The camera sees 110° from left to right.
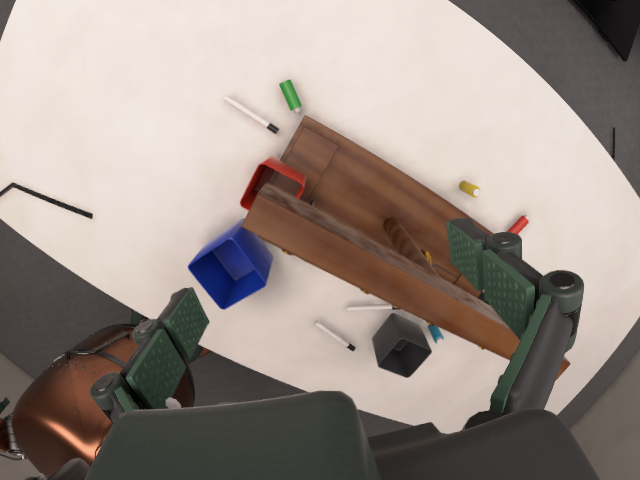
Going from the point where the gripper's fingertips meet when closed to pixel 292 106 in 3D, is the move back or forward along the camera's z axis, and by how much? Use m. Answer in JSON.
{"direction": "forward", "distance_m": 0.445}

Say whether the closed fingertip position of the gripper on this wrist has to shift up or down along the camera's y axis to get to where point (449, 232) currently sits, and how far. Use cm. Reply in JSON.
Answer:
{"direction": "up", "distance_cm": 2.3}

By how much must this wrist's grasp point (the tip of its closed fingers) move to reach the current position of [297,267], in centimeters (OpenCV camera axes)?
(-5.2, 4.5, 59.3)

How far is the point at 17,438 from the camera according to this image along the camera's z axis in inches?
17.34

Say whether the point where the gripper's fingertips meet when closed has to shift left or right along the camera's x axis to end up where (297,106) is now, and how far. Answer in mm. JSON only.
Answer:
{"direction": "left", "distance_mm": 44}

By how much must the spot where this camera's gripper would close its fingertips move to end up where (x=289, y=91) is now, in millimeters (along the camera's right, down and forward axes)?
(-60, -309, 434)

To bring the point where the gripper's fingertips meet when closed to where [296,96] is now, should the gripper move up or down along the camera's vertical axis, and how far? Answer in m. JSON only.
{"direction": "up", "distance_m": 0.302}

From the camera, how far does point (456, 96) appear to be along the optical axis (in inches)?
24.76

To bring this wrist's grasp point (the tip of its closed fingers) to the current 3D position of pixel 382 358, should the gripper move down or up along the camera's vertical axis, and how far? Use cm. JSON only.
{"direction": "down", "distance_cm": 25.6}

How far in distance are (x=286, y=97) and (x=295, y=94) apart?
1.9 centimetres

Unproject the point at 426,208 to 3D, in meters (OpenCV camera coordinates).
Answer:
(0.229, -0.068, 0.688)

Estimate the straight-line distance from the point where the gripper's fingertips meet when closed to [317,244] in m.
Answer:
0.17

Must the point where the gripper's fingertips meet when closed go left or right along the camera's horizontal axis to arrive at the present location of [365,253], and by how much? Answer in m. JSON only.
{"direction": "right", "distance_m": 0.048}

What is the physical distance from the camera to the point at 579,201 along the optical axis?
70.9cm

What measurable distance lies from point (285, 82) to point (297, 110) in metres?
0.06

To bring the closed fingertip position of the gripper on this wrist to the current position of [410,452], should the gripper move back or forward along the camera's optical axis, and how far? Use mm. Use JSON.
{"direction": "back", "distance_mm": 130}

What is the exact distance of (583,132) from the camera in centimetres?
64.3

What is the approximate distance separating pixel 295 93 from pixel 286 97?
1.9 cm

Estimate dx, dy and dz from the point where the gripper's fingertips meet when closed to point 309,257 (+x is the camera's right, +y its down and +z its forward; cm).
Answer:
(-1.1, -0.1, 17.6)

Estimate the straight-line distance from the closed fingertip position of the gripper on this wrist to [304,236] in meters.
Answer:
0.17
